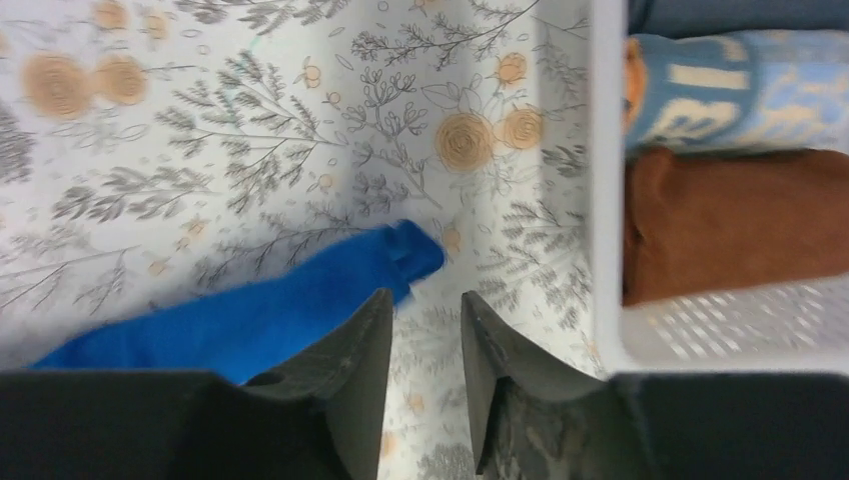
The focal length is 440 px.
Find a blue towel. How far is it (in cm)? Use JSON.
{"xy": [231, 334], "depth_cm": 25.4}
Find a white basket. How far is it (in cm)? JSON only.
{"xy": [773, 327], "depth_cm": 24.4}
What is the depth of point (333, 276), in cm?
25.7
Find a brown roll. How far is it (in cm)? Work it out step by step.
Position in the image: (738, 220)
Edges: (736, 158), (736, 288)
Span in the image = 288 - 158 = 130 px
Physical span: about 7.5 cm
Distance = focal length * physical span / span in the image = 440 * 7.5 / 130 = 25.4 cm
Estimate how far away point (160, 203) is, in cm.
29.2
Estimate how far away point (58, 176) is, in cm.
28.5
